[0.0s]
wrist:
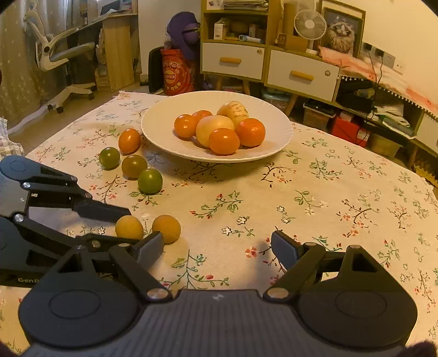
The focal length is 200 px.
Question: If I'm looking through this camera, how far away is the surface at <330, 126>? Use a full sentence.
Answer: The surface at <330, 126> sits 98.0 centimeters from the camera.

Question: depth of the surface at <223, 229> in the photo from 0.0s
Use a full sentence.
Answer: Along the camera's viewing axis, the surface at <223, 229> in the photo from 0.0s is 18.1 centimeters out.

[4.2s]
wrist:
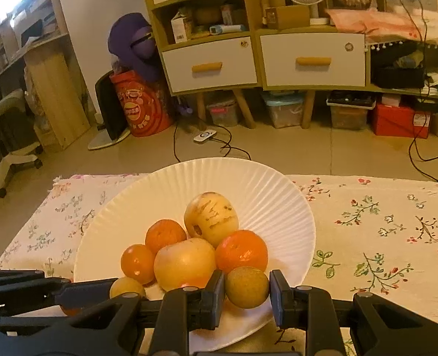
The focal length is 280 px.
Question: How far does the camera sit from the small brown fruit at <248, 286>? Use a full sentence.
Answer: The small brown fruit at <248, 286> sits 13.5 centimeters from the camera.

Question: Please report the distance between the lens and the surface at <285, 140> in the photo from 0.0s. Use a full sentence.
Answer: The camera is separated from the surface at <285, 140> in the photo from 0.0s by 23.7 centimeters.

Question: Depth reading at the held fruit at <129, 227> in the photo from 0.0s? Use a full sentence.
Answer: Looking through the camera, the held fruit at <129, 227> in the photo from 0.0s is about 16.2 centimeters away.

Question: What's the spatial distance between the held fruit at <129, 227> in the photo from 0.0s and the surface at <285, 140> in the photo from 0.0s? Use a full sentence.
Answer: The Euclidean distance from the held fruit at <129, 227> in the photo from 0.0s to the surface at <285, 140> in the photo from 0.0s measures 19.9 centimeters.

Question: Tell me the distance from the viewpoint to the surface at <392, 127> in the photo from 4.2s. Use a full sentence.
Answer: The surface at <392, 127> in the photo from 4.2s is at a depth of 87.7 centimeters.

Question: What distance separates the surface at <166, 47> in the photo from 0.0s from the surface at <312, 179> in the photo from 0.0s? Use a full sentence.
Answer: The surface at <166, 47> in the photo from 0.0s and the surface at <312, 179> in the photo from 0.0s are 136.8 centimeters apart.

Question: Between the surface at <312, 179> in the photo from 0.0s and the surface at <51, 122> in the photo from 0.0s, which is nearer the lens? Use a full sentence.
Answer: Weighing the surface at <51, 122> in the photo from 0.0s against the surface at <312, 179> in the photo from 0.0s for camera distance, the nearer is the surface at <312, 179> in the photo from 0.0s.

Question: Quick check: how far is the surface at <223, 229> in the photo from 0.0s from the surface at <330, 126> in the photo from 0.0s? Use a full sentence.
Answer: A straight line from the surface at <223, 229> in the photo from 0.0s to the surface at <330, 126> in the photo from 0.0s would be 108.5 centimeters long.

